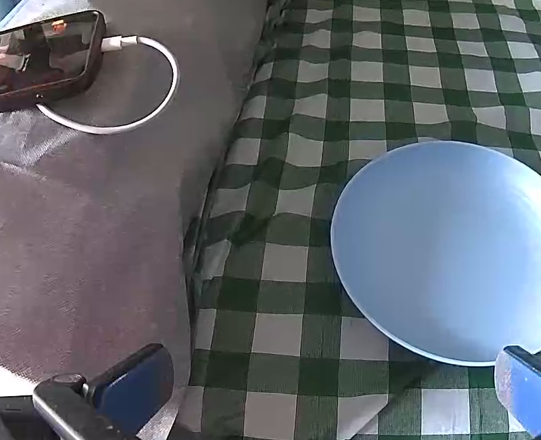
Query: how far the spot at pixel (14, 420) from the spot at pixel (163, 204)
In cm, please. Tell me briefly.
Result: About 20.9 cm, straight-line.
Query: How far is it from the spot at pixel (538, 225) over to the spot at pixel (148, 382)? In cm, please. Tell me briefly.
Result: Looks like 34.2 cm.
Query: In this image, which is closer: the spot at pixel (14, 420) or the spot at pixel (538, 225)? Answer in a sentence.
Result: The spot at pixel (14, 420) is closer to the camera.
Query: Estimate the camera's range to the spot at pixel (148, 382). In cm, please. Tell me briefly.
Result: 12.3 cm, roughly.
